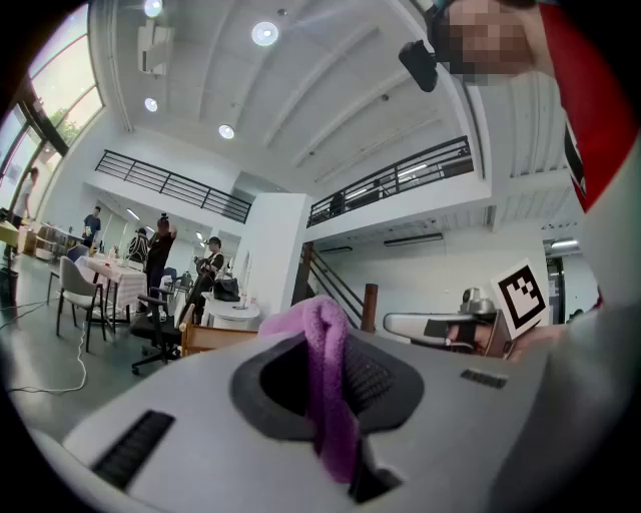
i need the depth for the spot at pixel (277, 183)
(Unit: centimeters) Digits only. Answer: 530.1
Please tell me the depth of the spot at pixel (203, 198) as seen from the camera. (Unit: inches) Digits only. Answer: 148.3
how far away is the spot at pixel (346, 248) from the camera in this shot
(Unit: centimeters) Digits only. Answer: 356.3
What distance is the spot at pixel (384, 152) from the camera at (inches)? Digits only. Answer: 161.0
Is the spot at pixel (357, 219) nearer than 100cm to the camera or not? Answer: No
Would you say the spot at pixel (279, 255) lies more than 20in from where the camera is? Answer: Yes
